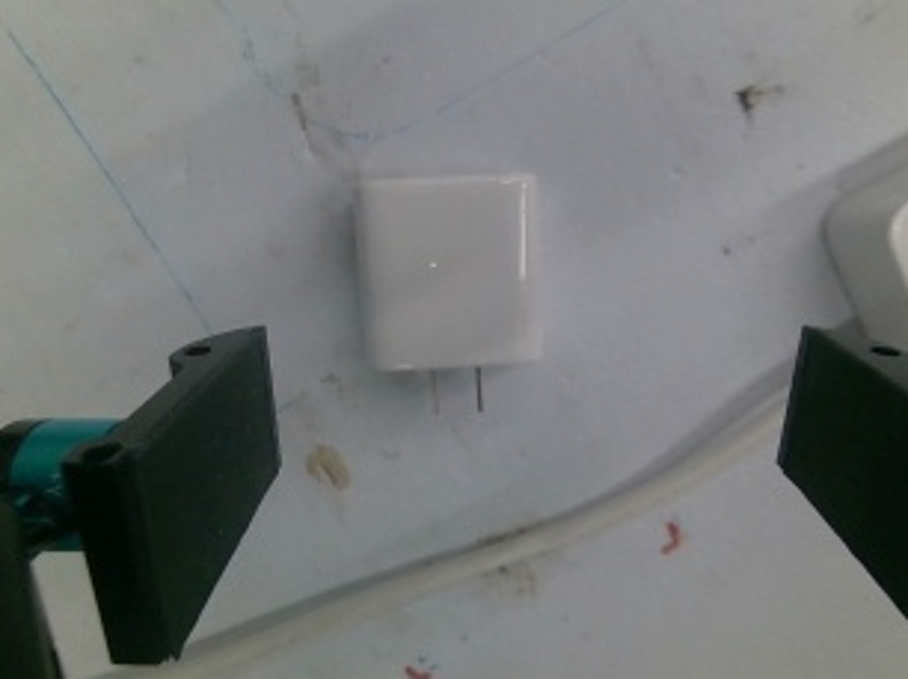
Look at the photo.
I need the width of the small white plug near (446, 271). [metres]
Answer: 0.048m
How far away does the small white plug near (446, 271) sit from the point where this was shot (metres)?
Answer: 0.173m
